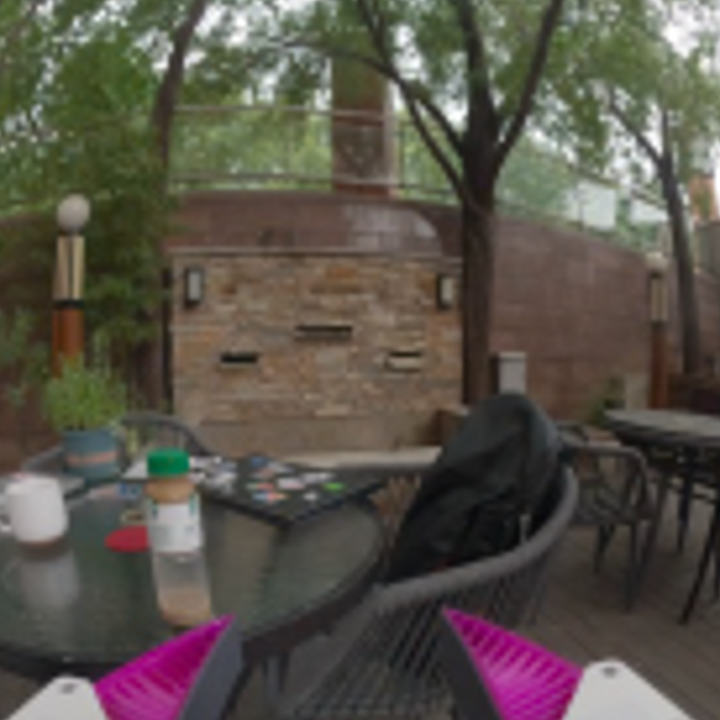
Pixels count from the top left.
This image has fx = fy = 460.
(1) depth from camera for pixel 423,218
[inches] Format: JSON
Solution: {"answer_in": 164.4}
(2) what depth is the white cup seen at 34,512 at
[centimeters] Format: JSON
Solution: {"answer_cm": 47.9}
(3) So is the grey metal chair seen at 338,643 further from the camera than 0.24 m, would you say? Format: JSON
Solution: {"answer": true}
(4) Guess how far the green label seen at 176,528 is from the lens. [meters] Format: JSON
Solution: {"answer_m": 0.364}
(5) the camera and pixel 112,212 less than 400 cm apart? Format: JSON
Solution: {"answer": true}
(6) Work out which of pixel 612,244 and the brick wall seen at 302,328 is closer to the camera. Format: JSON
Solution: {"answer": "brick wall seen at 302,328"}
